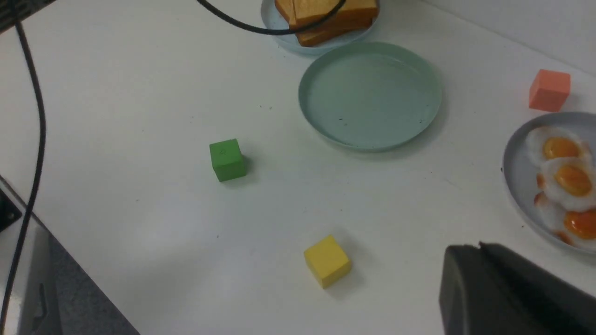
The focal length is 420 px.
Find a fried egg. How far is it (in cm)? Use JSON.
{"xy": [565, 178], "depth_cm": 47.3}
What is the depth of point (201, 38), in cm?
66.8
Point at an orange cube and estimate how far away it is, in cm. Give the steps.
Pixel: (551, 85)
Edge pixels: (546, 110), (553, 71)
Apparent size = √((553 − 546)² + (110 − 71)²) = 40 px
True size ≈ 4.9 cm
Depth = focal length × true size / apparent size = 420 × 4.9 / 40 = 51.5 cm
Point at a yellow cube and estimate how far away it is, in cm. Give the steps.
Pixel: (328, 261)
Edge pixels: (316, 244), (339, 278)
Apparent size = √((339 − 316)² + (278 − 244)²) = 41 px
True size ≈ 4.4 cm
Depth = focal length × true size / apparent size = 420 × 4.4 / 41 = 45.1 cm
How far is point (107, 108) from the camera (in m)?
0.605
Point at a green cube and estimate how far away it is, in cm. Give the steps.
Pixel: (226, 158)
Edge pixels: (222, 141), (232, 178)
Apparent size = √((232 − 222)² + (178 − 141)²) = 38 px
True size ≈ 4.7 cm
Depth = focal length × true size / apparent size = 420 × 4.7 / 38 = 51.9 cm
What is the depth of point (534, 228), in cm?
46.1
